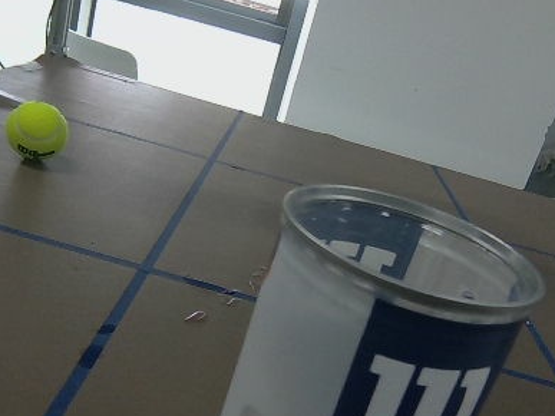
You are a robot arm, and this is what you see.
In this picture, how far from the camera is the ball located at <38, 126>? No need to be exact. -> Roughly 74 cm.
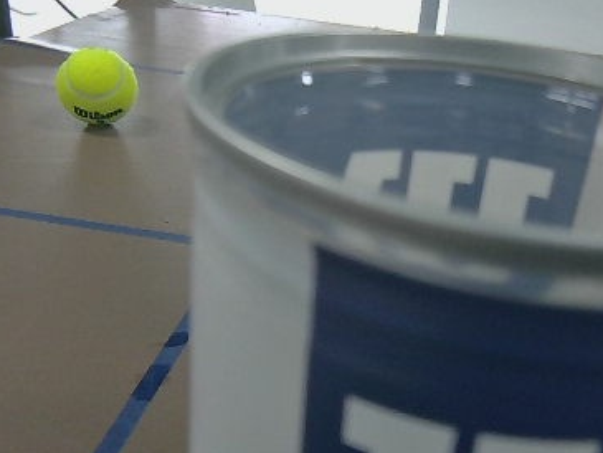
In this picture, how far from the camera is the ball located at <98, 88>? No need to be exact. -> Roughly 66 cm.
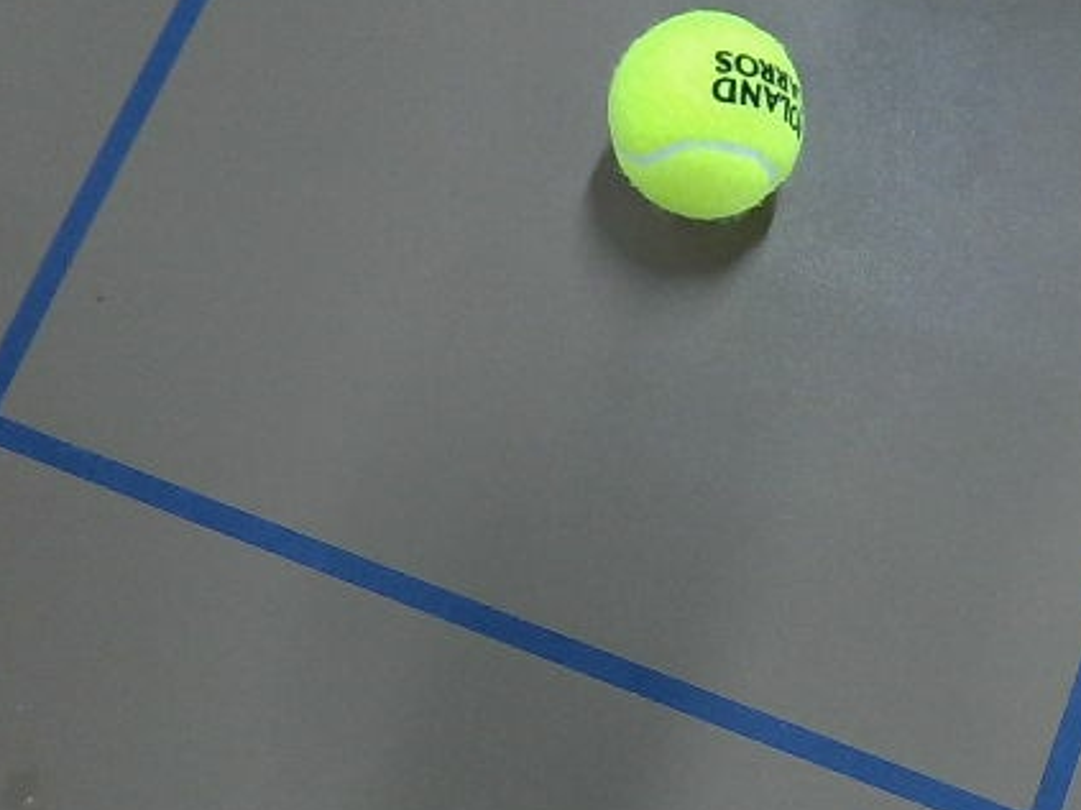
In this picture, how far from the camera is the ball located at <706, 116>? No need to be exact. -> Roughly 38 cm.
